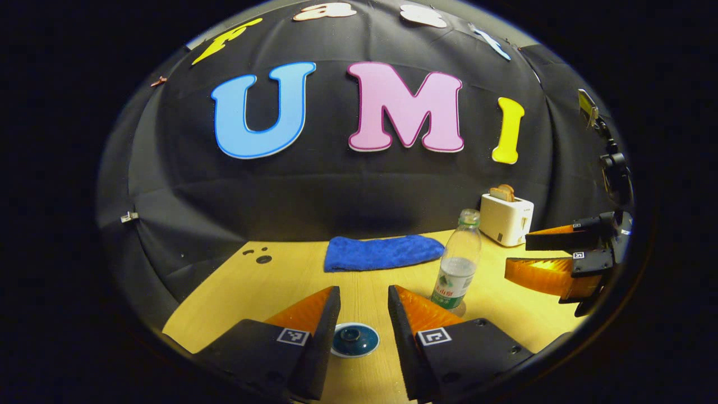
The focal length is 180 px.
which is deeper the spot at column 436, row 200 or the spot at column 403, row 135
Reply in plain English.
Seen from the camera, of the spot at column 436, row 200 and the spot at column 403, row 135 the further one is the spot at column 436, row 200.
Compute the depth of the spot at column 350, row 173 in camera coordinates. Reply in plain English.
The spot at column 350, row 173 appears at a camera distance of 483mm.
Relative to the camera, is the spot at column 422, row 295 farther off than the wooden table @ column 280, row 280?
no
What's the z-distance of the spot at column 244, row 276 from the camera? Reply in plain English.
The range from the camera to the spot at column 244, row 276 is 394mm.
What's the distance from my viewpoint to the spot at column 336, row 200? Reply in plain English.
By my estimate, the spot at column 336, row 200 is 518mm from the camera.
